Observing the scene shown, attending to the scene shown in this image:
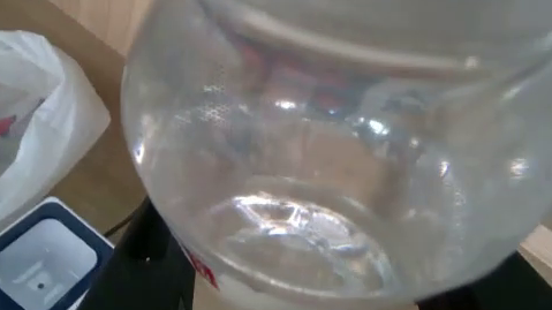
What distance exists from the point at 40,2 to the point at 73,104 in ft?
1.133

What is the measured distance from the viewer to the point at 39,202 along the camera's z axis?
0.337m

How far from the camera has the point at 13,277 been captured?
0.292 m

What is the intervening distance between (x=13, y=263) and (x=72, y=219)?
5.7cm

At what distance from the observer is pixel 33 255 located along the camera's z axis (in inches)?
12.12

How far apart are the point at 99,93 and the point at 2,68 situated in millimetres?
137

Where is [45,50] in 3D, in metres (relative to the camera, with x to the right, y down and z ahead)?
(-0.254, -0.116, 0.405)

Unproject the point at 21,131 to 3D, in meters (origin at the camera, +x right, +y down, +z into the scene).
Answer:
(-0.297, -0.027, 0.425)

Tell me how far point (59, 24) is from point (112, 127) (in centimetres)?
22.5

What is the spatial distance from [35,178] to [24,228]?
0.152ft

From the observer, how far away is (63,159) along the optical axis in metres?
0.363

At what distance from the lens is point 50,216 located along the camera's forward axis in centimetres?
33.1

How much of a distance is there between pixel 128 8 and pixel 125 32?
0.041 m

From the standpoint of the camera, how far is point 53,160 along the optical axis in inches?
13.81

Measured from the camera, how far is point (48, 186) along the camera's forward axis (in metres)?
0.350

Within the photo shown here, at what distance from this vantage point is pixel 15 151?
412 millimetres

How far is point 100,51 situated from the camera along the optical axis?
0.594m

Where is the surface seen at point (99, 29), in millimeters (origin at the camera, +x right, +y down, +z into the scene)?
(-283, -201, 594)
